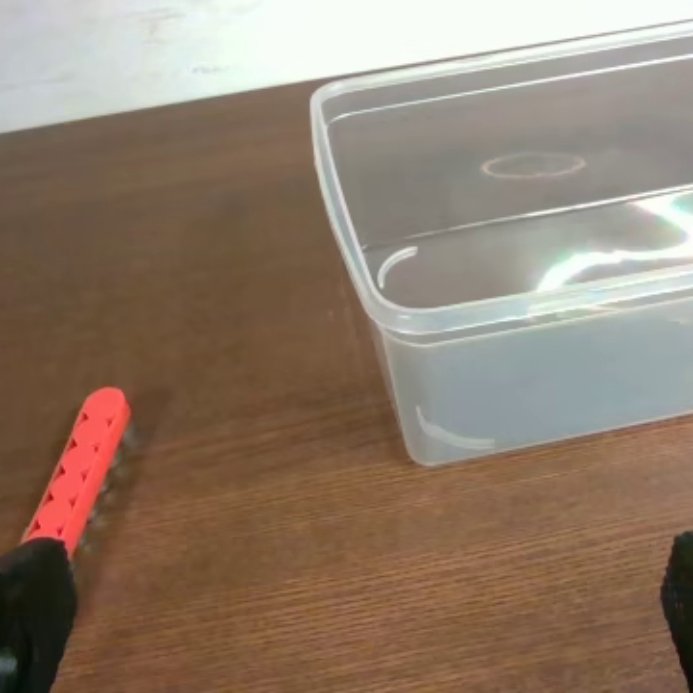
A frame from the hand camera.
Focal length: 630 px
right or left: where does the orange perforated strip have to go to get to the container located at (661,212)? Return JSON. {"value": "right"}
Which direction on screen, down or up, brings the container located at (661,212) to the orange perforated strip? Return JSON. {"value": "down"}
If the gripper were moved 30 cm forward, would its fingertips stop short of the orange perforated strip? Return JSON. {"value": false}
